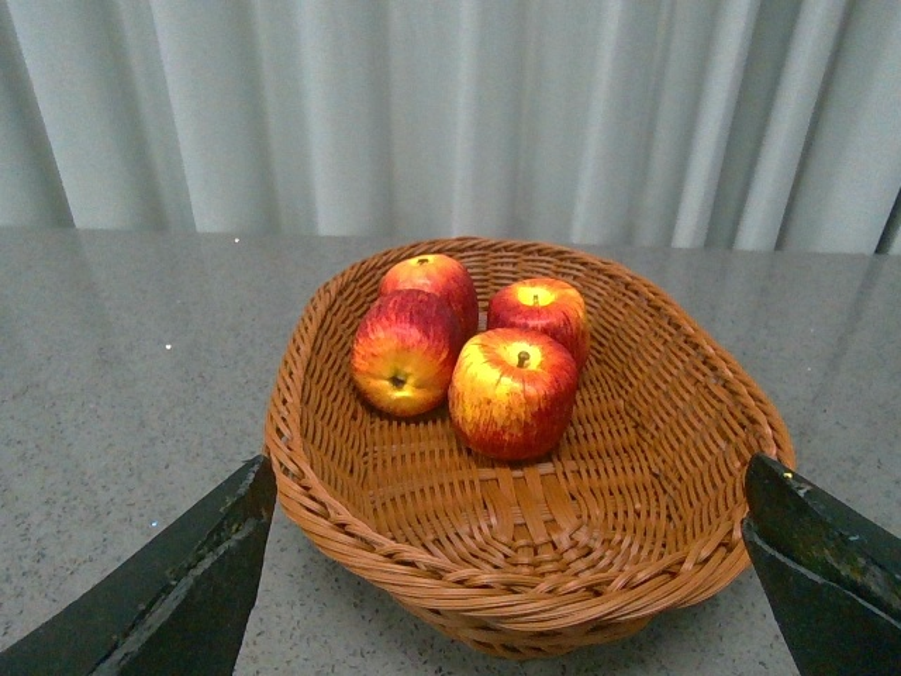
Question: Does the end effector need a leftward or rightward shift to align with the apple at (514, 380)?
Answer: right

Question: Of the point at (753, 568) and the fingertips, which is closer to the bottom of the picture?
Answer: The point at (753, 568) is closer to the bottom edge than the fingertips.

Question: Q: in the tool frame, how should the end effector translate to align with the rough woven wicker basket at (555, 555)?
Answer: 3.9 cm right and 14.1 cm down, then it's aligned.

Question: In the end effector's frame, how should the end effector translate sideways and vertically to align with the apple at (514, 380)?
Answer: The sideways and vertical offset from the gripper's axis to the apple at (514, 380) is 2.3 cm right and 8.5 cm down.

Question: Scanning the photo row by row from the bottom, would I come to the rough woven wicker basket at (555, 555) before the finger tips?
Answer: Yes.

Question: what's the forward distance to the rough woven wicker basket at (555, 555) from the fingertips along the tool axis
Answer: The rough woven wicker basket at (555, 555) is 9.6 cm ahead.

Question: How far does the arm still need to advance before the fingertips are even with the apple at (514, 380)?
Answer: Roughly 15.6 cm ahead of the tips.

